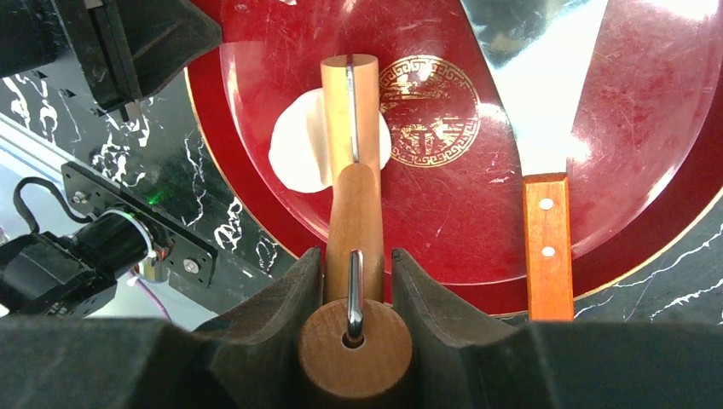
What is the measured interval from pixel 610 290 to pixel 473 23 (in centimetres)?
19.9

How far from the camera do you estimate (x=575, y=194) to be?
8.78 inches

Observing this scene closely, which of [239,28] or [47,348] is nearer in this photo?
[47,348]

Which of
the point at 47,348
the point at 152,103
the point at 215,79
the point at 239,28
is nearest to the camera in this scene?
the point at 47,348

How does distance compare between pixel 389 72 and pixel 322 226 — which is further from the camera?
pixel 322 226

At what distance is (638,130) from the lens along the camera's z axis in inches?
7.61

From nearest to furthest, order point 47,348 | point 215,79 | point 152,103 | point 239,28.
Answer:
point 47,348
point 239,28
point 215,79
point 152,103

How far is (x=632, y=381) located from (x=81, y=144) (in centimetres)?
47.2

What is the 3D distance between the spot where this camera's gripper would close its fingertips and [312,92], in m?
0.117

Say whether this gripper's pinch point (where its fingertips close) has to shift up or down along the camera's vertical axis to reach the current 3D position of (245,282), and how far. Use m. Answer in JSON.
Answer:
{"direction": "down", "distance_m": 0.063}

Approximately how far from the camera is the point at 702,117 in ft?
0.594

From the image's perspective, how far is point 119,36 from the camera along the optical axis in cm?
16.0

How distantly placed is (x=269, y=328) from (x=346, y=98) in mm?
144

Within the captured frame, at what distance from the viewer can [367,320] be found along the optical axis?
0.095 meters

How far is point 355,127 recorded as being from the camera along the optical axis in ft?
0.643

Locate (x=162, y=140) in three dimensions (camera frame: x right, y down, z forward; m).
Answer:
(-0.179, -0.061, 0.330)

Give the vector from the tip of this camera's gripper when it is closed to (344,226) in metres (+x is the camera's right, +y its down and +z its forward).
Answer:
(0.000, -0.010, 0.005)

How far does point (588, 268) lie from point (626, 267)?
0.022 m

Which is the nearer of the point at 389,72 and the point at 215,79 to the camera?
the point at 389,72

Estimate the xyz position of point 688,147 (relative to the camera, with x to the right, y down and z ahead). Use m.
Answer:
(0.169, -0.031, 0.189)

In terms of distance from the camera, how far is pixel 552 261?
0.708ft

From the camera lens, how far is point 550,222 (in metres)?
0.208

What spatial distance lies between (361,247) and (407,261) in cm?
2.4

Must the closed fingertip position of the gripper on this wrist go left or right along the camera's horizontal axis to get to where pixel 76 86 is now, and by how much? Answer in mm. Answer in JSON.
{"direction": "left", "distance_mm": 115}

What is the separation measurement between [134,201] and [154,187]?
0.049 m

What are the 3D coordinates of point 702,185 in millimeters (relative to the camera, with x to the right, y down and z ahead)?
(169, -11, 181)

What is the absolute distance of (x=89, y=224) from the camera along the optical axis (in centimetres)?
37.2
